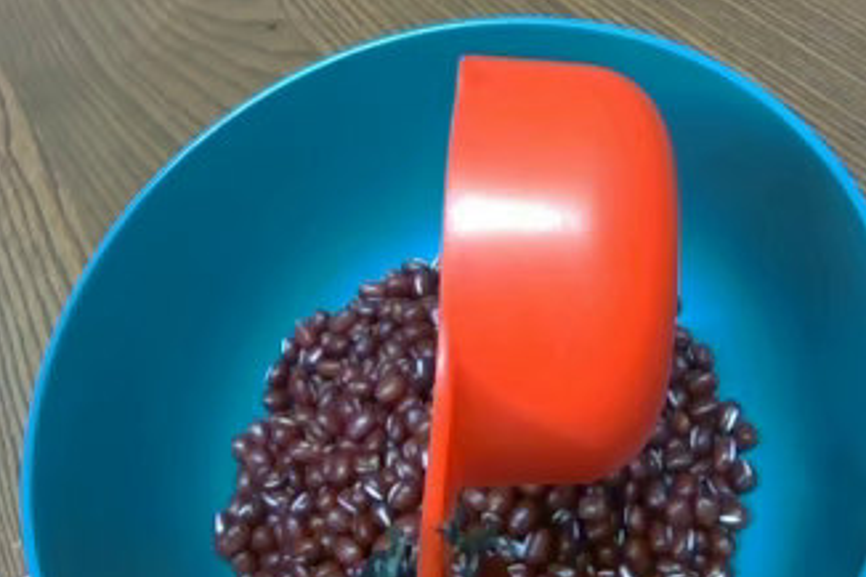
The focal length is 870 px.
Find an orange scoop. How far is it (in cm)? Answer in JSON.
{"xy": [561, 176], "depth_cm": 10.3}
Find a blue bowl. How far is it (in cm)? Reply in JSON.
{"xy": [290, 206], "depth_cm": 22.3}
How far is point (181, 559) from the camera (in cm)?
18.8
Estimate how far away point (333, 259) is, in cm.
23.7
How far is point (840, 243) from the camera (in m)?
0.158
